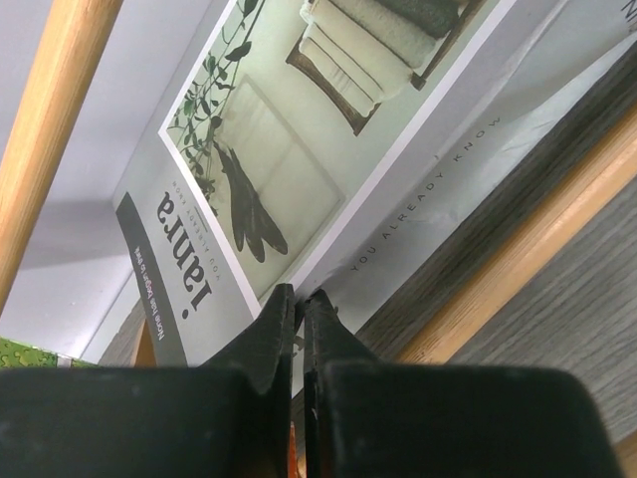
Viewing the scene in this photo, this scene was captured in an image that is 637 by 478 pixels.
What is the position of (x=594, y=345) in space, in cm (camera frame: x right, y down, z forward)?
(11.1, 4.2, 17.3)

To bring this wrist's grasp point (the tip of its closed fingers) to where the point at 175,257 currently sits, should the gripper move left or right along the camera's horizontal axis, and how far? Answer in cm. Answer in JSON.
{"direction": "left", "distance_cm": 6.1}

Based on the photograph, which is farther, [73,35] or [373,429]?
[73,35]

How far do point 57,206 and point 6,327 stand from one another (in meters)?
0.100

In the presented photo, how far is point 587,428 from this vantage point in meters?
0.032

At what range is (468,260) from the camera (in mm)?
191

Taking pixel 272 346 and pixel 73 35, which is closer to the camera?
pixel 272 346

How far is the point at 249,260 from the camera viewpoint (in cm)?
16.8

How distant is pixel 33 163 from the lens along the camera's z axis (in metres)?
0.131

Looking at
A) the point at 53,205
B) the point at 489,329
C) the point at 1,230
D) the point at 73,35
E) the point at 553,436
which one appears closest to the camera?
the point at 553,436

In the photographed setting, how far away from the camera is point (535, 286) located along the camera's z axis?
0.594 ft

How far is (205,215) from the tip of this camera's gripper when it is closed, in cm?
6.8

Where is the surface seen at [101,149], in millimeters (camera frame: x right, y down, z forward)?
(-111, -45, 216)

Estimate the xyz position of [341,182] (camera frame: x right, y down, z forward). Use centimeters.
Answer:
(0.7, -1.8, 13.8)

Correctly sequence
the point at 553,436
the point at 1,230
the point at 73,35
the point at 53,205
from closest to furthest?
the point at 553,436
the point at 73,35
the point at 1,230
the point at 53,205

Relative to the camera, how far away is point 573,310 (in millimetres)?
175

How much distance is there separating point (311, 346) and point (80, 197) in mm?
191

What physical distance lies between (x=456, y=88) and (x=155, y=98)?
15.8cm

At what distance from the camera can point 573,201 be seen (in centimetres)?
13.6

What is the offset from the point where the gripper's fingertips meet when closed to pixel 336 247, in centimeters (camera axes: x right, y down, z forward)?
(1.2, -1.7, -1.5)

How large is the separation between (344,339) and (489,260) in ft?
0.255

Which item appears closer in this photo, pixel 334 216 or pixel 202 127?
pixel 334 216

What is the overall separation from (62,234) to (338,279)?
0.182 meters

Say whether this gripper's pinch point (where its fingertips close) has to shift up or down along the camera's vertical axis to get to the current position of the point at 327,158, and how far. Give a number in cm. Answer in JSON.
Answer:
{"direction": "up", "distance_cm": 4.6}

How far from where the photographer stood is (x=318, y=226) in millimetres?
143

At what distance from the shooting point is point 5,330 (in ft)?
0.864

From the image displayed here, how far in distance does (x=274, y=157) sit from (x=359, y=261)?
54 mm
